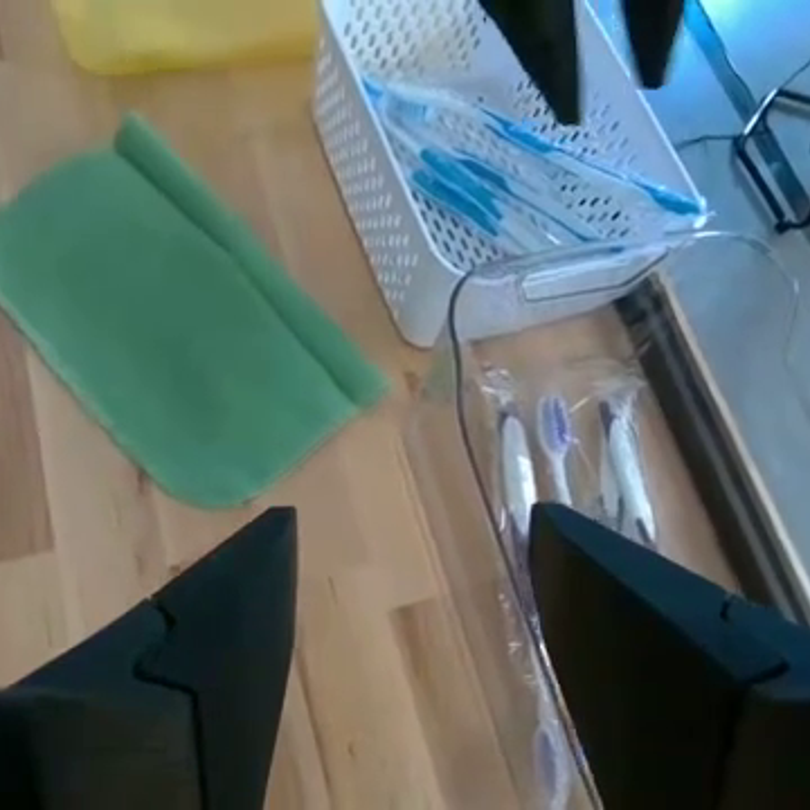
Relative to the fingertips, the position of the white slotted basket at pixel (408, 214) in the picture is higher.
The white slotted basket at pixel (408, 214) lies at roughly 12.3 inches from the camera.
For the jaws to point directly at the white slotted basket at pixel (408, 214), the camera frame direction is up.
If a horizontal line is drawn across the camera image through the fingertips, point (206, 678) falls below it.
